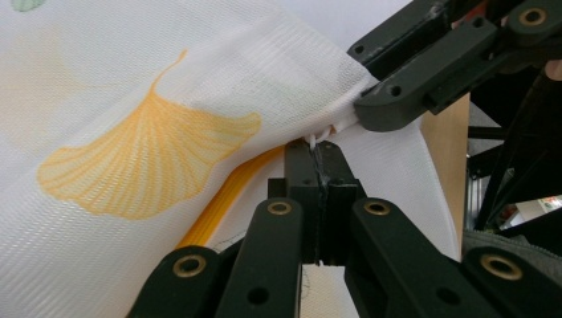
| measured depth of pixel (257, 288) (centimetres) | 5.3 |
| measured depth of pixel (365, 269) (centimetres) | 7.1 |
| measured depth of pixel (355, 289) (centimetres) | 7.3 |
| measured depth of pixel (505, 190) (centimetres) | 112.6 |
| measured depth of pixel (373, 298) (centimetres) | 6.6 |
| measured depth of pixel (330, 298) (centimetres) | 13.8 |
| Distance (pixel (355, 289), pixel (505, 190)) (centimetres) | 136.6 |
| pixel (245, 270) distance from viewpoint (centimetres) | 5.6 |
